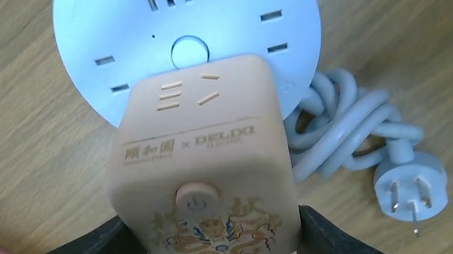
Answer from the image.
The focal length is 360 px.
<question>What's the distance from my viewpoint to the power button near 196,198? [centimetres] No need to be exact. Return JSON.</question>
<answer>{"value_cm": 10}</answer>
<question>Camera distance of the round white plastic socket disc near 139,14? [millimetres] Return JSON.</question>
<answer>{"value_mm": 119}</answer>
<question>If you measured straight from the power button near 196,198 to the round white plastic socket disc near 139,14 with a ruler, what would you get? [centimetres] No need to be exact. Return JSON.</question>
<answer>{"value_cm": 7}</answer>
